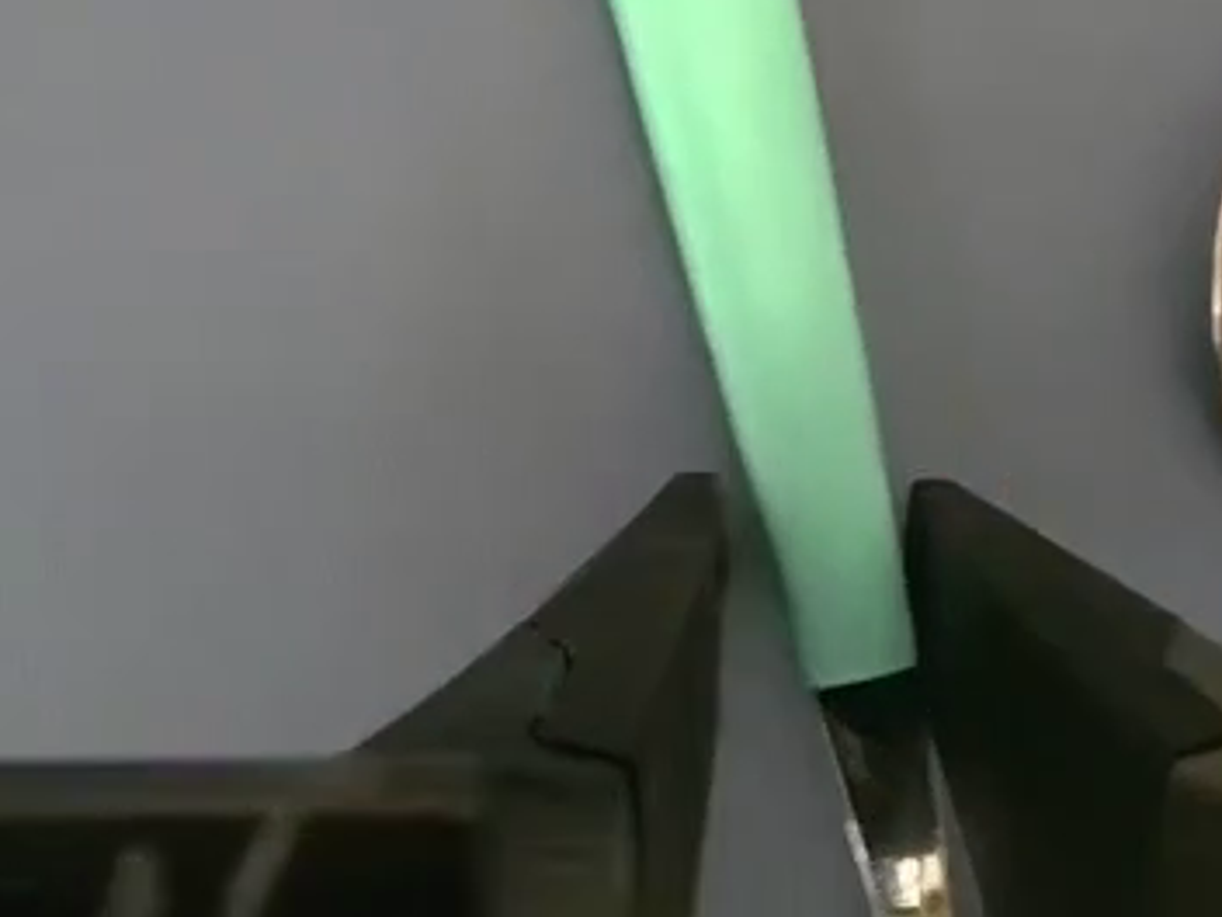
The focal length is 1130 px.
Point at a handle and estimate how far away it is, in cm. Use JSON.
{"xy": [709, 81], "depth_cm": 9.3}
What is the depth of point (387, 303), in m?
0.10
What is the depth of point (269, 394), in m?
0.10
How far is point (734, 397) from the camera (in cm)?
9.6
